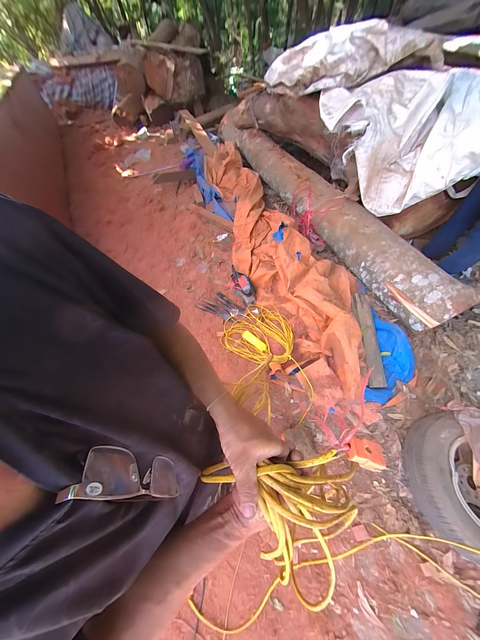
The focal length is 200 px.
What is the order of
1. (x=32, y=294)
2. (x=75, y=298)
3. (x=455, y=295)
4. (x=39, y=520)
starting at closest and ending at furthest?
1. (x=39, y=520)
2. (x=32, y=294)
3. (x=75, y=298)
4. (x=455, y=295)

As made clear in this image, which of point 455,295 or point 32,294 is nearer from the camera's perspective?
point 32,294

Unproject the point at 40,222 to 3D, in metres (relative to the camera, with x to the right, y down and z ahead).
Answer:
(-0.163, -0.080, 0.166)

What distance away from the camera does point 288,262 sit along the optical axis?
1526 millimetres

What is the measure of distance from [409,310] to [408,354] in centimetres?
28.6

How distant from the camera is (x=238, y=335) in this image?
4.754 ft

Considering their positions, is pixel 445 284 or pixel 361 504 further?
pixel 445 284

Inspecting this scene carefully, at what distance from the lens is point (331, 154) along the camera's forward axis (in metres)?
1.686

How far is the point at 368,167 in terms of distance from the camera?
137.6 centimetres

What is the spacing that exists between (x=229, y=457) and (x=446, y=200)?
7.531 feet

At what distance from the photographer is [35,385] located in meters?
0.123

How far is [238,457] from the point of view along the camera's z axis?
267 mm

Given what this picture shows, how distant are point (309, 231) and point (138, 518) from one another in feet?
6.939

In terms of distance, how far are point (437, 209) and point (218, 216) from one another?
6.208ft

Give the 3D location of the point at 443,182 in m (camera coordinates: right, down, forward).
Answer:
(1.292, -0.874, 1.283)

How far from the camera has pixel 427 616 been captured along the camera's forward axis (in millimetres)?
829

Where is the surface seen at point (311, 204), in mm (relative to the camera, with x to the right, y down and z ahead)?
(665, -1081, 1888)

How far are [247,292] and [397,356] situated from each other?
3.553ft

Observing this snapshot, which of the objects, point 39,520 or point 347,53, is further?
point 347,53

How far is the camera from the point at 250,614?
0.826 meters

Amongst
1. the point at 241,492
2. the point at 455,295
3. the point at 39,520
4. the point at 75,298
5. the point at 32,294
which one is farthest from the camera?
the point at 455,295

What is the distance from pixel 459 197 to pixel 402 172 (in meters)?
0.504

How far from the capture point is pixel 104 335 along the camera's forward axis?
0.596 ft
